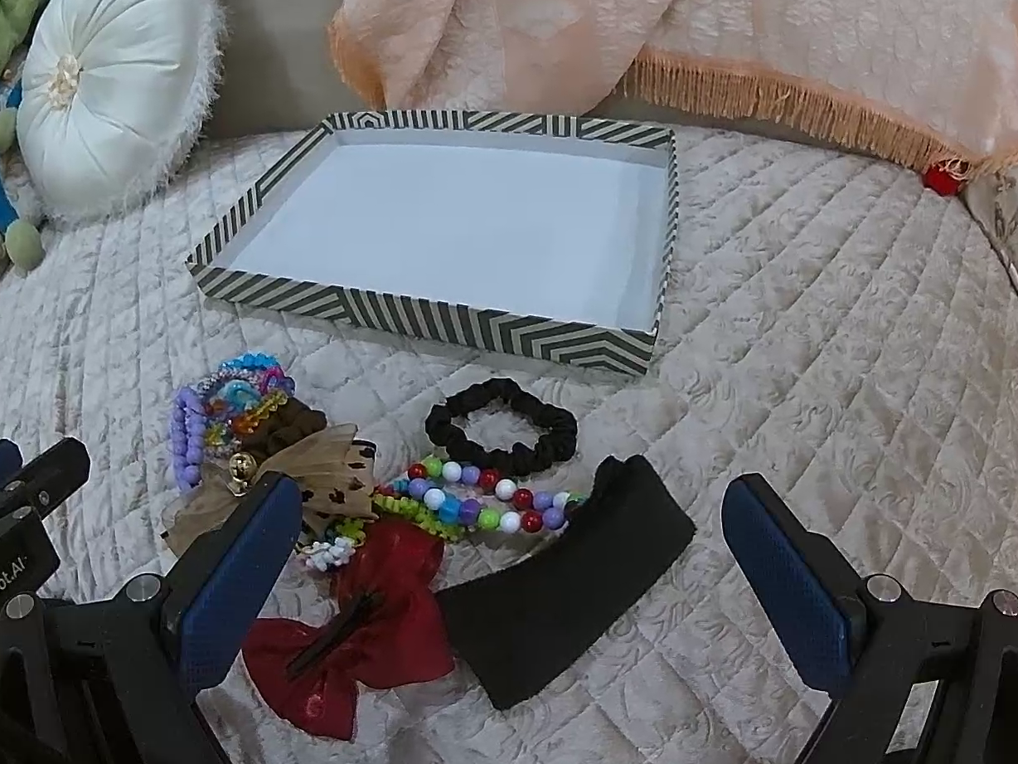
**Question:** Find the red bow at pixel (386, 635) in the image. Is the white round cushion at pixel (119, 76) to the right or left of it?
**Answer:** Left

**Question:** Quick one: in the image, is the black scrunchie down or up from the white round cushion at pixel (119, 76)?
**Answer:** Down

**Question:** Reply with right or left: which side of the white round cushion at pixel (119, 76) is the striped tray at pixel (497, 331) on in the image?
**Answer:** Right

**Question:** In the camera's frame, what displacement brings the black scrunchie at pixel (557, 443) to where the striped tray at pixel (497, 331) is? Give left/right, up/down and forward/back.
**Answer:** Left: 0.028 m / up: 0.053 m / forward: 0.034 m

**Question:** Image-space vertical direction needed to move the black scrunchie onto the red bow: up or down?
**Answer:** Down

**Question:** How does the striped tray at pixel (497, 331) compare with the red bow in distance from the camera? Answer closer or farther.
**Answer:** Farther

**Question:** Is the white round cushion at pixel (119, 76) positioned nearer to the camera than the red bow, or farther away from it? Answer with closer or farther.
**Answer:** Farther

